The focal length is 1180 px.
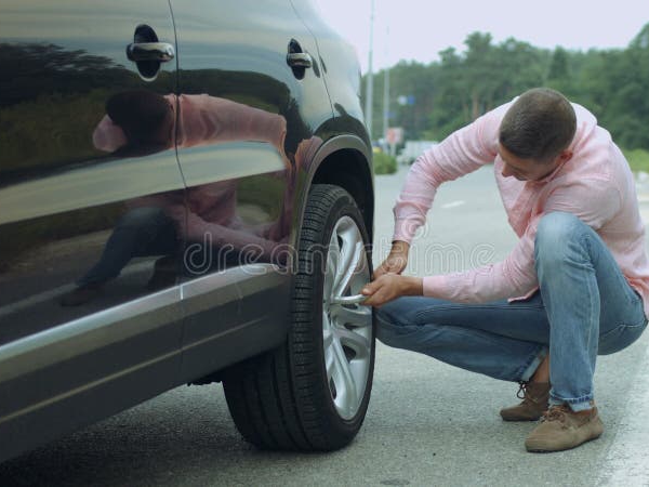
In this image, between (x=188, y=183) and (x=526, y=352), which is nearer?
(x=188, y=183)

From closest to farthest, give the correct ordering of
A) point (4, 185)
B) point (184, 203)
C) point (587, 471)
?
point (4, 185), point (184, 203), point (587, 471)

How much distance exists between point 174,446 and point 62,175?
5.39 ft

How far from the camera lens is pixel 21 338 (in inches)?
85.2

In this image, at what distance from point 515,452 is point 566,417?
197mm

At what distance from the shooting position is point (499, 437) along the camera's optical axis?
12.5ft

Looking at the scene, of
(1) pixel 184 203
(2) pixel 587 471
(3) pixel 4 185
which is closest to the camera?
(3) pixel 4 185

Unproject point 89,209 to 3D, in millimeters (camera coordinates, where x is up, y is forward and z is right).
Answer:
(68, 2349, -468)

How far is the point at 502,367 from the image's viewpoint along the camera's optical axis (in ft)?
13.0

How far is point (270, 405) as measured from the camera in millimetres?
3365

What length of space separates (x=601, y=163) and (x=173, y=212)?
5.00ft

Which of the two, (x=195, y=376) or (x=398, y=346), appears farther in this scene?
(x=398, y=346)

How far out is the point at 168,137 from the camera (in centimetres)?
265

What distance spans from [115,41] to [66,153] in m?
0.33

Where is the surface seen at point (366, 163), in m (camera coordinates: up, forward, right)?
(0.27, 4.05, 0.14)

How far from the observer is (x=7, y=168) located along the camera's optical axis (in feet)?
6.93

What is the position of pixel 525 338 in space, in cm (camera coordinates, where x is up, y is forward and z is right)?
(-32, 392, 67)

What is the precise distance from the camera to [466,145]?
390 cm

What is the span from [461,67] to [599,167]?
6427 cm

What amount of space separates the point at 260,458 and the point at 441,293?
0.78 m

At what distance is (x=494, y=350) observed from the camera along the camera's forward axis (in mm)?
3941

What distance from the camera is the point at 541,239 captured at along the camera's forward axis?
3.58 meters

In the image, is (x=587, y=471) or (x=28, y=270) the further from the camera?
(x=587, y=471)
